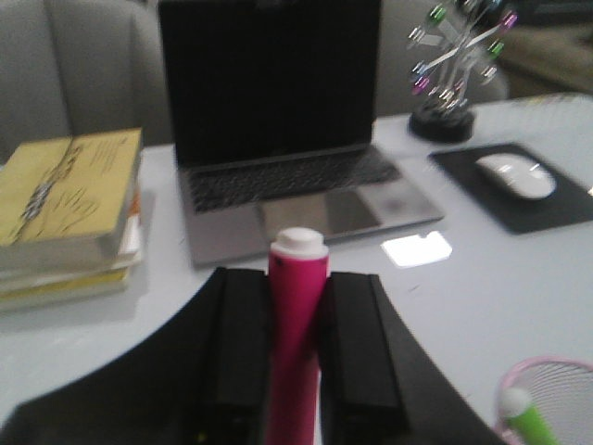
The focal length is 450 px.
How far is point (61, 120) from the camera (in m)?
0.89
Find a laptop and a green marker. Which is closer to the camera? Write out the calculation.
Laptop: pixel (271, 78), depth: about 61.8 cm
Green marker: pixel (523, 417), depth: about 22.5 cm
Compare the depths: 22.5 < 61.8
Closer: green marker
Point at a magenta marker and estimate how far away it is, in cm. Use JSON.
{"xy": [297, 268], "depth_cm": 10.6}
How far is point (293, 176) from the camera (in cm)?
61.5
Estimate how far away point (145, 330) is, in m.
0.41
